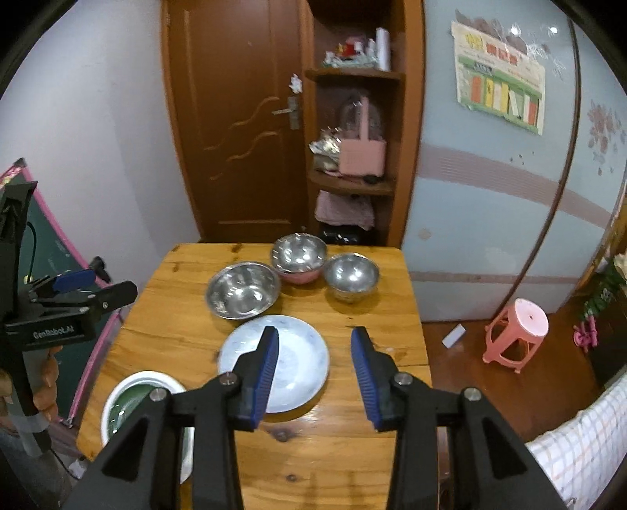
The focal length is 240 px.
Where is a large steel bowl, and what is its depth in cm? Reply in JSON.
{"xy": [243, 290], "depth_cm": 49.8}
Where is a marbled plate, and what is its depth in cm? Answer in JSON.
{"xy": [306, 365], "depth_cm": 37.2}
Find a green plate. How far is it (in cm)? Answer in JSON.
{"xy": [133, 396], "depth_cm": 29.7}
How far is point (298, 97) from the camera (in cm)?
104.6
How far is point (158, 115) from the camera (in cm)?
97.8
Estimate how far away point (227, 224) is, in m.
1.655
